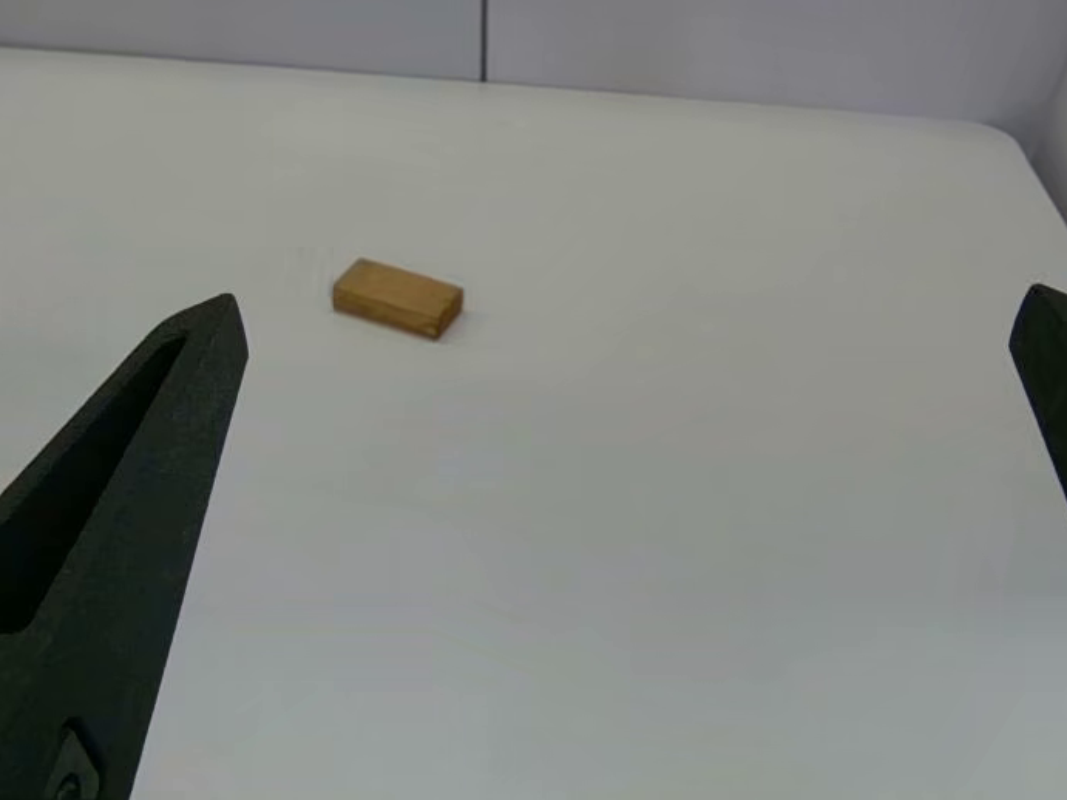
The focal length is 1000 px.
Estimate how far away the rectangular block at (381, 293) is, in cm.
48.8
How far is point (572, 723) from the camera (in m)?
0.324
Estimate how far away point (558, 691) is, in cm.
33.2
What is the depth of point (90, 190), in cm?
56.3
